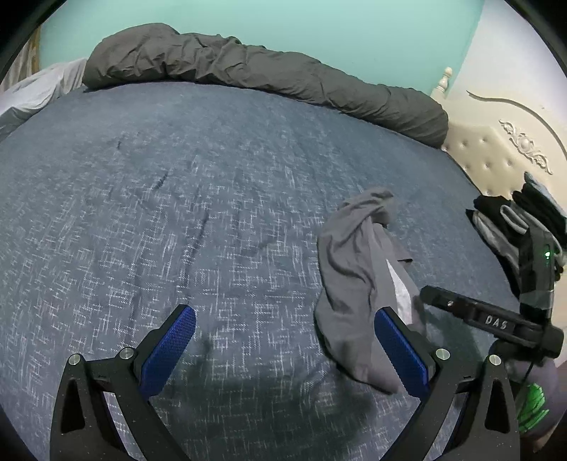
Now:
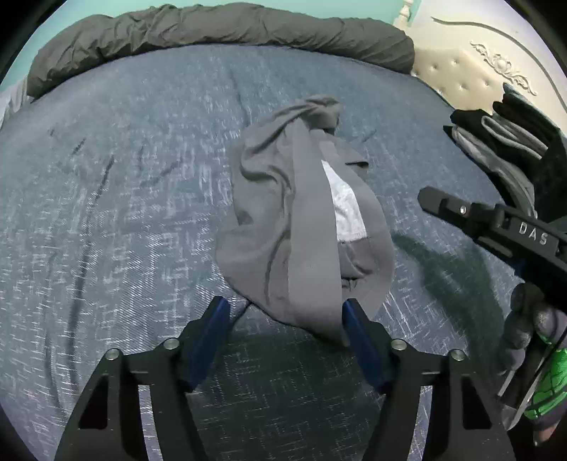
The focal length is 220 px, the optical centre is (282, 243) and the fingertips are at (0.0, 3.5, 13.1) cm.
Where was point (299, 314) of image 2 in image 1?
[371, 375]
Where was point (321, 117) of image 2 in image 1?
[383, 215]
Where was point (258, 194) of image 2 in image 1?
[349, 289]
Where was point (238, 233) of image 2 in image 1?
[339, 319]
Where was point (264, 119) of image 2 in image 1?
[342, 211]
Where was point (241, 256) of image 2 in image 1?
[342, 337]
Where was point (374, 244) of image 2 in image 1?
[414, 328]
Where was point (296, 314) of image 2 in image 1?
[369, 375]
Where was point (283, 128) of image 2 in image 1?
[360, 226]
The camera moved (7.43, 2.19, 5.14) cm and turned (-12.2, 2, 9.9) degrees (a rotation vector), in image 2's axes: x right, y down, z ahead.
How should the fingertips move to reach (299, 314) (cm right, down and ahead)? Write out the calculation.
In image 1: (371, 375)
Lens distortion: too large to triangulate
Depth by eye ≈ 11.9 cm
Right of the camera ≈ 0.9 cm
Down from the camera ≈ 4.0 cm
Offset = (right, down, depth) − fingertips = (0.9, 4.0, 11.9) − (0.0, 3.5, 13.1) = (0.9, 0.5, -1.2) cm
If I closed now, would that point be between the fingertips? yes
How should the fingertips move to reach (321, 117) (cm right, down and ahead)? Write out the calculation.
In image 1: (383, 215)
Lens distortion: too large to triangulate
Depth by eye ≈ 22.7 cm
Right of the camera ≈ 4.6 cm
Down from the camera ≈ -14.9 cm
Offset = (right, down, depth) − fingertips = (4.6, -14.9, 22.7) − (0.0, 3.5, 13.1) = (4.6, -18.4, 9.6) cm
If I closed now, would that point be between the fingertips? no
